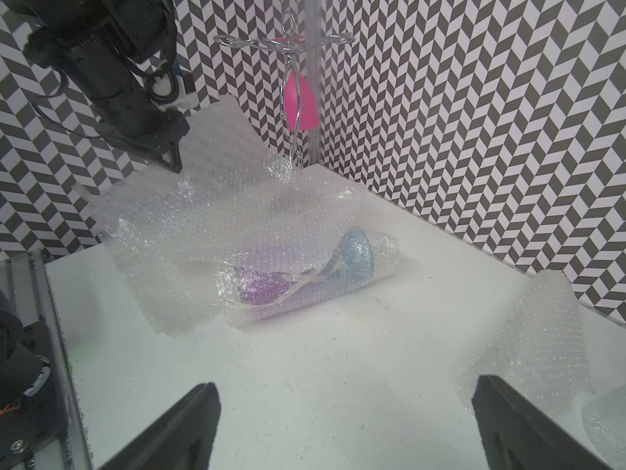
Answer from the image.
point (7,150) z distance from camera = 19 in
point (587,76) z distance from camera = 15 in
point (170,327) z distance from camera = 16 in
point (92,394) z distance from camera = 13 in
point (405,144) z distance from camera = 25 in
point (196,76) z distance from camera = 24 in
